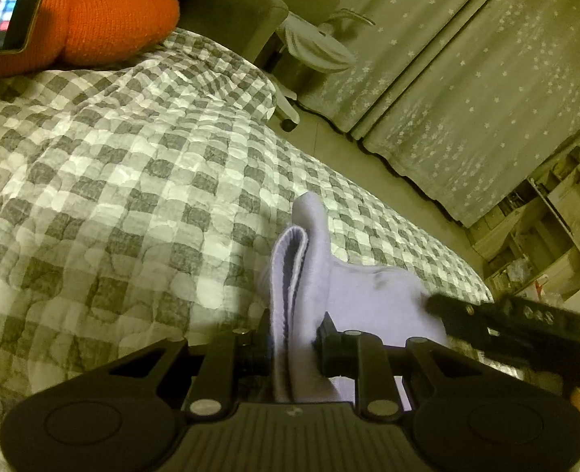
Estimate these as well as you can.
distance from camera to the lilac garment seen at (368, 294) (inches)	7.7
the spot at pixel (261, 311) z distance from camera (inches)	6.6
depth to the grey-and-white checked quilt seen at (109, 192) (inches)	5.9
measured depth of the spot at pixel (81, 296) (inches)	4.3
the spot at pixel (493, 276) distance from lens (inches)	68.6
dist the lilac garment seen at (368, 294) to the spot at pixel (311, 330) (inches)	3.5
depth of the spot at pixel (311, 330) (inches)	4.7
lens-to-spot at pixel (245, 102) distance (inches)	17.4
